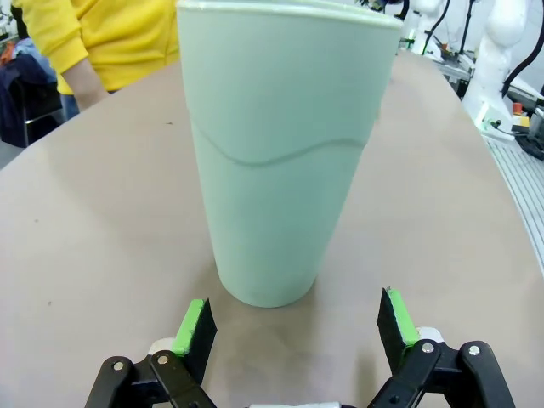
the cup at (x=285, y=144) camera distance: 97 millimeters
distance from the cup at (x=285, y=144) to pixel (x=155, y=388): 90 millimeters
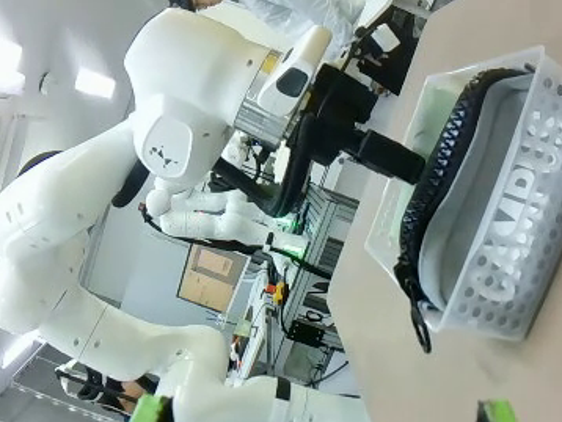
pixel (x=470, y=240) camera distance: 392 millimeters
distance from pixel (x=470, y=240) to the pouch at (x=476, y=181): 44 millimeters
